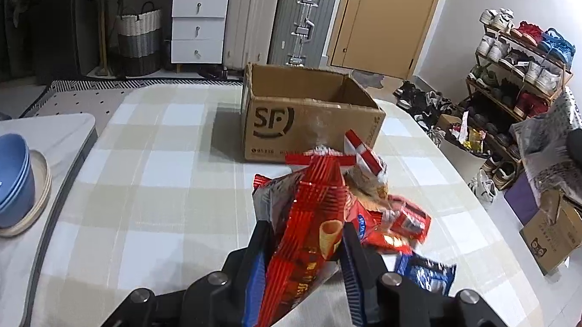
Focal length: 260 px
How far is the cardboard box near (x=295, y=109) located from the red snack bag near (x=311, y=239) in inches?

From the cardboard box near (x=295, y=109) to the red snack bag near (x=311, y=239) it is 13.2 in.

Planning a pinch grasp: is the red snack bag near (x=311, y=239) narrower than the 2 in finger gap? Answer yes or no.

Yes

